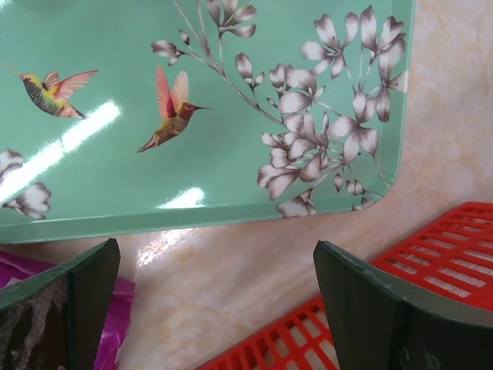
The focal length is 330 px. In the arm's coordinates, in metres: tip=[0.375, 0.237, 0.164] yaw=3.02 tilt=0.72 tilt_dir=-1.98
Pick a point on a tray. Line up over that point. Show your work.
Tray: pixel (300, 79)
Spot straight below the gripper: (178, 197)
Offset right in the picture ≈ 0.107 m
Offset up in the picture ≈ 0.101 m
Picture right, in the arm's axes = (cos(yaw), sin(yaw)) = (cos(3.02), sin(3.02)) = (-0.993, 0.121)
Picture up, in the arm's axes = (-sin(yaw), cos(yaw)) = (-0.121, -0.993)
Move = offset right * picture right + offset up * picture up = 0.107 * (-0.993, 0.121) + 0.101 * (-0.121, -0.993) = (-0.118, -0.087) m
Target = tip + move = (0.375, 0.237) + (-0.118, -0.087) = (0.257, 0.150) m
Distance to move = sqrt((-0.118)^2 + (-0.087)^2) = 0.147 m
Lined up to begin with (within 0.02 m)? 0.147 >= 0.02, so no
